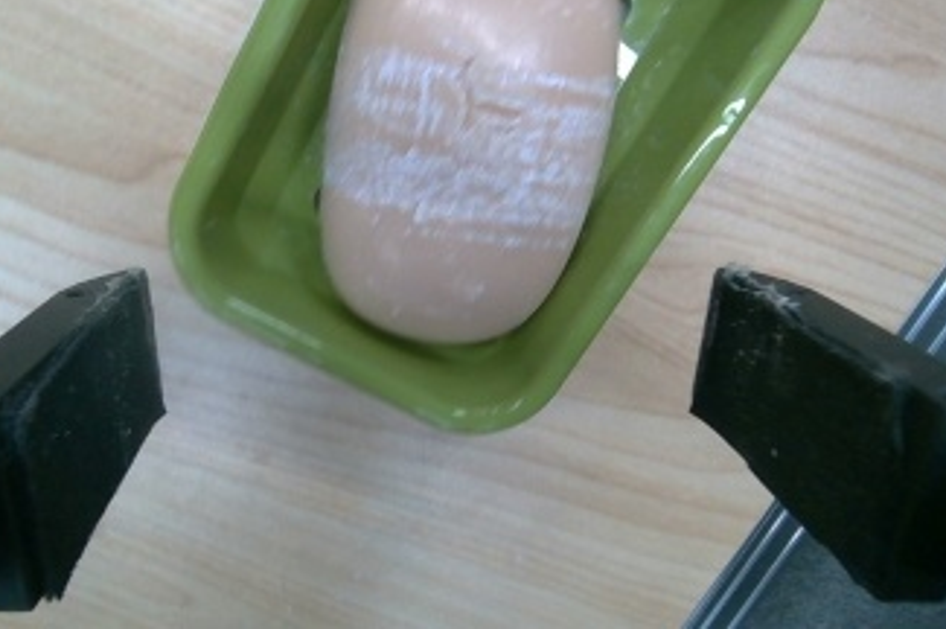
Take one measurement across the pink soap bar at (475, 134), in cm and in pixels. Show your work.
Real size: about 5.2 cm
Endpoints: (327, 122), (605, 145)
Size in the image = sqrt((605 - 327)^2 + (145 - 122)^2) = 279 px
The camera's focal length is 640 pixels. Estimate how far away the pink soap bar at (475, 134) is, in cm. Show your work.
Depth = focal length * real size / size in the image = 640 * 5.2 / 279 = 11.9 cm
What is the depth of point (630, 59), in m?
0.144
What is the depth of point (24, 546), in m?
0.060
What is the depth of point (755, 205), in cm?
16.5
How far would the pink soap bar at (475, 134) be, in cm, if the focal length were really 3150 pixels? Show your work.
Depth = focal length * real size / size in the image = 3150 * 5.2 / 279 = 58.7 cm
